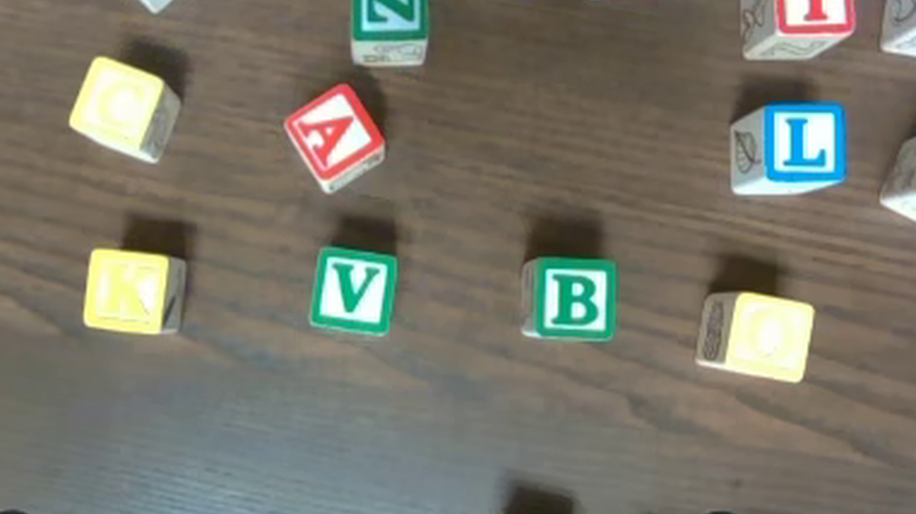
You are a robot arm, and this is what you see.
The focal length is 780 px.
Prompt: Is the yellow block at 123,296 wider than a width of 1.4 cm? Reply YES or NO.
Response: YES.

Prompt: Taking the red-lettered cube at 332,130 as the reference point, is the yellow cube at 753,332 to the right or to the left in the picture?
Response: right

Prompt: From this view, does the red-lettered cube at 332,130 appear wider than 1 cm? Reply YES or NO.
Response: YES.

